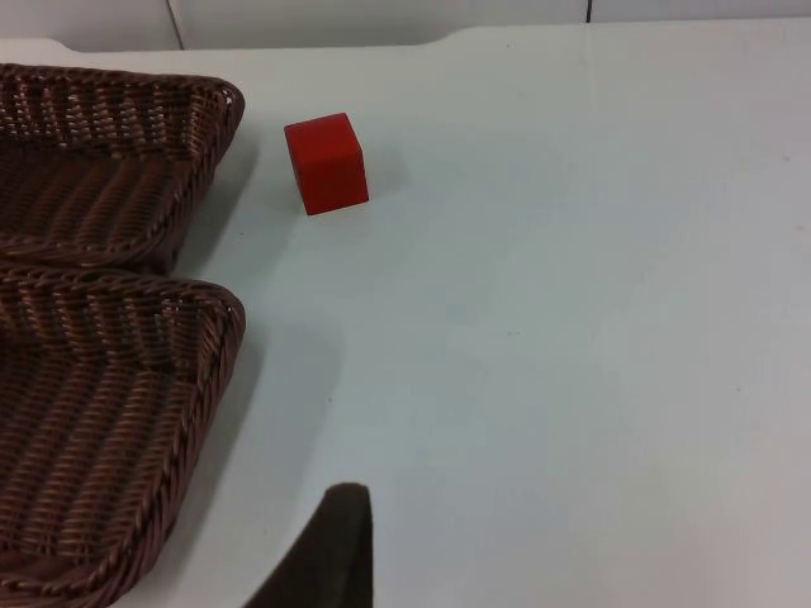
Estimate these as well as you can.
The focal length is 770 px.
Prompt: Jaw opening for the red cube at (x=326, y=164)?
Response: 5.1cm.

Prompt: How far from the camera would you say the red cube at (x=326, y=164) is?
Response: 55.3cm.

